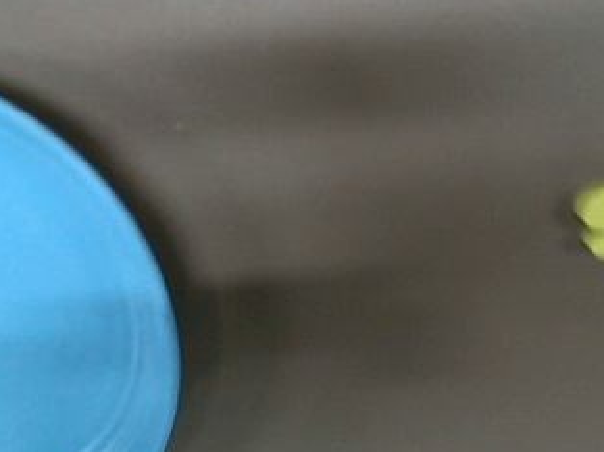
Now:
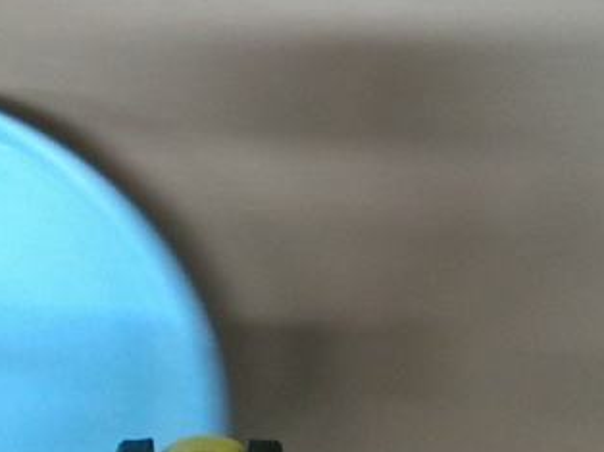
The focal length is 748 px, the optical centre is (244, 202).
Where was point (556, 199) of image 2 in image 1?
[446, 69]
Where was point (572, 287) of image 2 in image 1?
[477, 149]
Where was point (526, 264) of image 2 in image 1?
[432, 134]
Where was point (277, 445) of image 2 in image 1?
on the gripper
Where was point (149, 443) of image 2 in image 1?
on the gripper
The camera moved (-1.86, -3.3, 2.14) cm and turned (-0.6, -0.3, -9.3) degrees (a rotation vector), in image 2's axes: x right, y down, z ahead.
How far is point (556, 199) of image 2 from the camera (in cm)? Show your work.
Match in image 1: (446, 69)
Lens distortion: small
Corrected for the turn = (446, 69) rotated by (0.6, 0.3, 9.3) degrees = (470, 96)
Disparity in y = 96 - 199 = -103 px
Pixels from centre = 96 - 202 = -106 px
Depth = (focal length · move down - pixels from centre · move ahead) / disparity = (748 · (-3.3) - (-106) · 2.14) / (-103) = (-2468.4 - (-226.84)) / (-103) = -2241.56 / (-103) = 21.8 cm
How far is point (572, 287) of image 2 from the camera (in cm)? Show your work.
Match in image 1: (477, 149)
Lens distortion: small
Corrected for the turn = (477, 149) rotated by (0.6, 0.3, 9.3) degrees = (488, 180)
Disparity in y = 180 - 287 = -107 px
Pixels from centre = 180 - 202 = -22 px
Depth = (focal length · move down - pixels from centre · move ahead) / disparity = (748 · (-3.3) - (-22) · 2.14) / (-107) = (-2468.4 - (-47.08)) / (-107) = -2421.32 / (-107) = 22.6 cm
